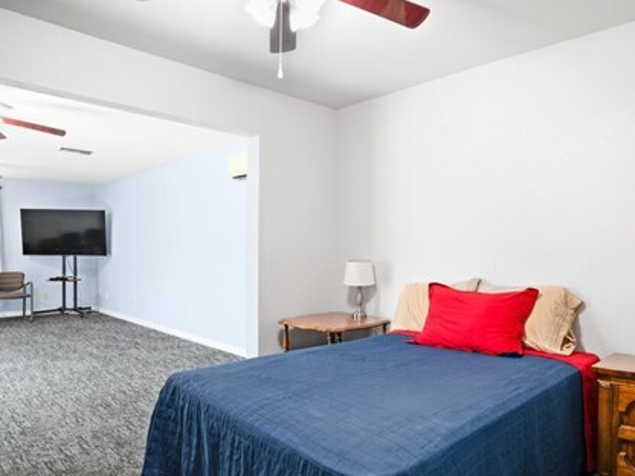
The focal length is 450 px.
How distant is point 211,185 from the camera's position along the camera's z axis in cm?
604

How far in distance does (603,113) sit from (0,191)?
961 centimetres

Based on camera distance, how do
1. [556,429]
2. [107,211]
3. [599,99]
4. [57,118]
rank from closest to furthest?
[556,429] < [599,99] < [57,118] < [107,211]

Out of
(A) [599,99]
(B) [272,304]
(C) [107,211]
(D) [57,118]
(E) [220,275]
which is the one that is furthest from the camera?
(C) [107,211]

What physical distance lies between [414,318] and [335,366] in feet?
3.85

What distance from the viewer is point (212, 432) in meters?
1.76

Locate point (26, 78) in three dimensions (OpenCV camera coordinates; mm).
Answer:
(-1619, -894, 2765)

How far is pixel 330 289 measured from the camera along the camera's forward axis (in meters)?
4.27

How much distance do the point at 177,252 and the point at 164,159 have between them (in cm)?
133

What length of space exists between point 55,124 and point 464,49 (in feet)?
13.5

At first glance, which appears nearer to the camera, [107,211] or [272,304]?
[272,304]

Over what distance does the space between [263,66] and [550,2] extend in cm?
193

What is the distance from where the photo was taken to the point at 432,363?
2.26 metres

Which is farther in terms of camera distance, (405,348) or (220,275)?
(220,275)

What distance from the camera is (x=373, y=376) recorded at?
2.05 metres

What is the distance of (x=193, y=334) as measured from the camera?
6.26 metres

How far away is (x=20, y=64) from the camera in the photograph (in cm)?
275

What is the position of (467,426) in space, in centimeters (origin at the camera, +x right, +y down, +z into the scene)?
(51, 64, 145)

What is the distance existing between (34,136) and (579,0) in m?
5.53

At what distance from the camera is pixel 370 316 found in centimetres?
384

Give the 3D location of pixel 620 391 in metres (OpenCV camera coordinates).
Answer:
(1.46, 0.74, 1.98)

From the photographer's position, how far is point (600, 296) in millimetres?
2501

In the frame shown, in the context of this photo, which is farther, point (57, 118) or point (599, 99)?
point (57, 118)
